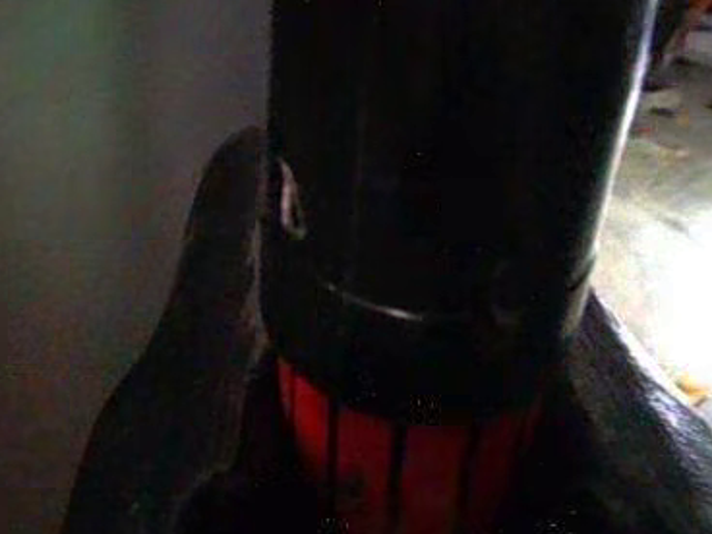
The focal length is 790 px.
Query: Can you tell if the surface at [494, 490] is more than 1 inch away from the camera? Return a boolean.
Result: True
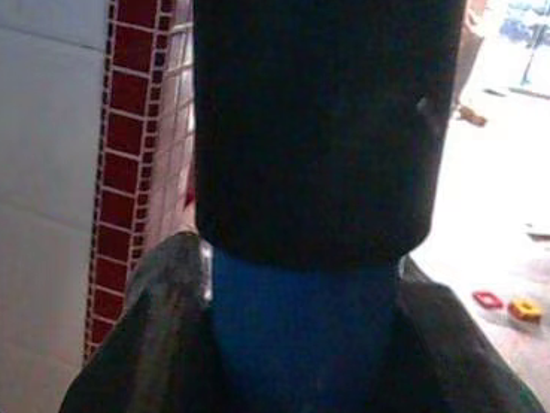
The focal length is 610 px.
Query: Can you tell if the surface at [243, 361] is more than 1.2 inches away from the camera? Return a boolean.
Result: True
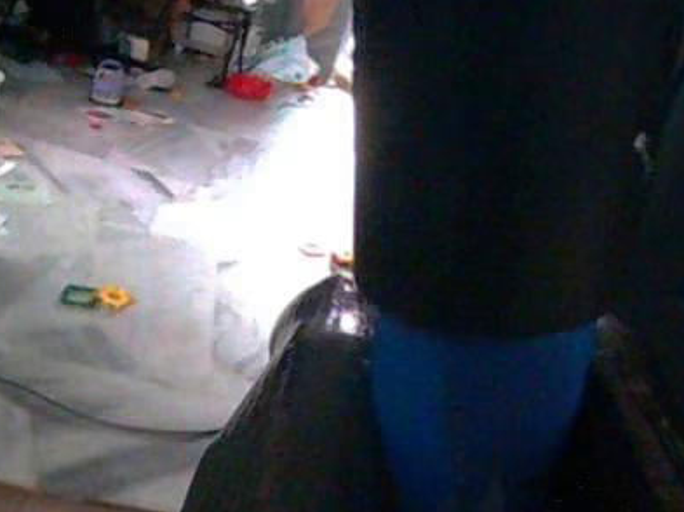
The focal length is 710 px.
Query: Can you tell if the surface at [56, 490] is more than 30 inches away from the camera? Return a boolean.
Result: True
